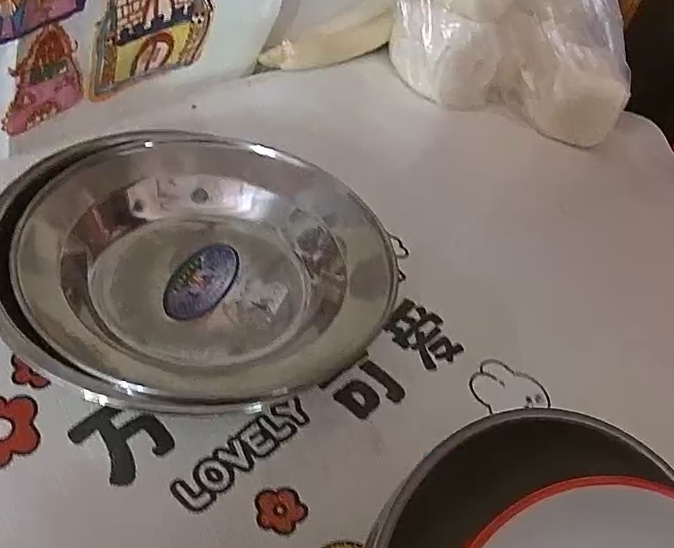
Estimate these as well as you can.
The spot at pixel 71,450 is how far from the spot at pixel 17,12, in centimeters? 20.5 cm
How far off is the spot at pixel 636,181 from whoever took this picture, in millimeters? 525 mm
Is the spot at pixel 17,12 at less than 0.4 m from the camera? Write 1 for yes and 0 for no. 1
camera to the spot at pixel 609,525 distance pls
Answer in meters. 0.146 m
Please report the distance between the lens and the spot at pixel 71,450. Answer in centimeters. 22.0 cm
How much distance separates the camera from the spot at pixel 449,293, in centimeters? 34.2 cm
